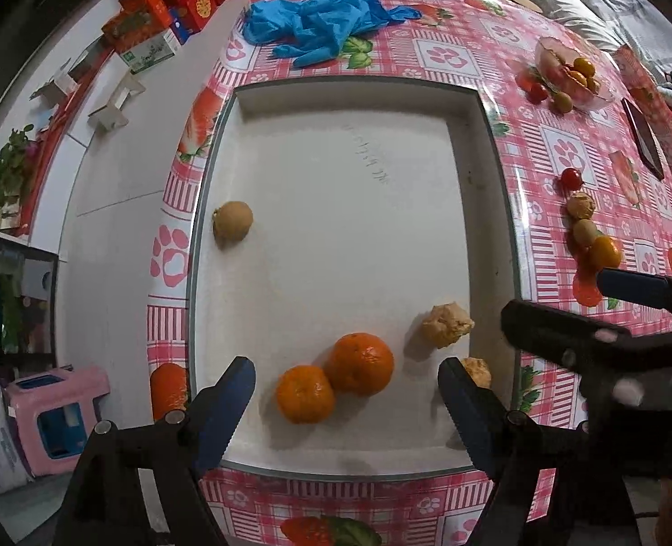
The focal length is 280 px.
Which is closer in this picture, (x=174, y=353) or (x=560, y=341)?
(x=560, y=341)

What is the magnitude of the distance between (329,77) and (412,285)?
179 mm

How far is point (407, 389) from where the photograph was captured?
0.17 metres

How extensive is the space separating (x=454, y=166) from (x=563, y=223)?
11.9cm

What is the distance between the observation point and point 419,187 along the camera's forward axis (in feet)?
0.65

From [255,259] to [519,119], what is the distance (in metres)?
0.29

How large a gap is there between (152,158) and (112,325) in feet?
0.71

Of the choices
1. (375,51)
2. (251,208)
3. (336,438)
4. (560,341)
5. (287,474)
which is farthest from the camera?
(375,51)

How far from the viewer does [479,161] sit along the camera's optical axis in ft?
0.64

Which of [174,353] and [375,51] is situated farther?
[375,51]

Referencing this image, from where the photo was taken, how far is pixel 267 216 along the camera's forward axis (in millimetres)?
202

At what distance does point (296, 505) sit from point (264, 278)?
0.603 feet

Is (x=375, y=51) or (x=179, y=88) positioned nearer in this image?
(x=375, y=51)

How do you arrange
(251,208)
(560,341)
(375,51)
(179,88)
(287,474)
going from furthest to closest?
(179,88)
(375,51)
(251,208)
(287,474)
(560,341)

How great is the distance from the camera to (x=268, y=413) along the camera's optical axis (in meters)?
0.18

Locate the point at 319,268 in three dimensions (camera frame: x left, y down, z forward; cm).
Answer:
(1.1, -0.3, 19.3)

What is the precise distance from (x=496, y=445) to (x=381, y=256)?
14.7 centimetres

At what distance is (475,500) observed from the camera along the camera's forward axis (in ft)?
0.50

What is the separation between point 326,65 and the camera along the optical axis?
23.3cm

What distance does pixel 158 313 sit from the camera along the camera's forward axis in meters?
0.17

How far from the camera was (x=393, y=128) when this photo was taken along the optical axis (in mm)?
209

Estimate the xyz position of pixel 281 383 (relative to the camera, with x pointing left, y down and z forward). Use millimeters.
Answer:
(33, 66, 156)

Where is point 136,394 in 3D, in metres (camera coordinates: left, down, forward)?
(0.226, 0.133, 0.232)
